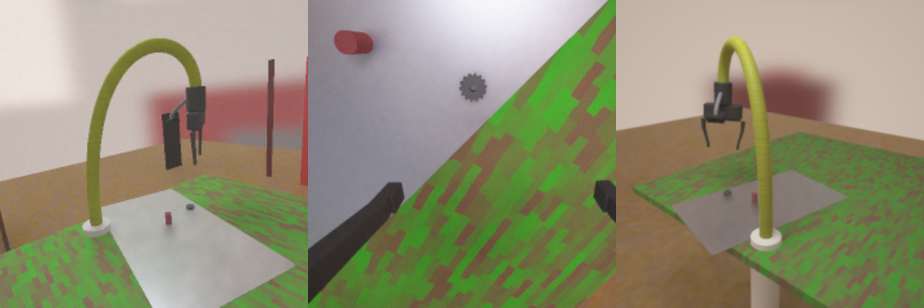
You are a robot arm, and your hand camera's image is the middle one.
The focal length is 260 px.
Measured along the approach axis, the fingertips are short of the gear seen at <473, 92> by 6.4in.
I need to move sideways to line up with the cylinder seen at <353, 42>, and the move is 5.3in left.
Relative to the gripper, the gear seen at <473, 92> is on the left.
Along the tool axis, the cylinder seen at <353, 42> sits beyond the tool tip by 5.4in.
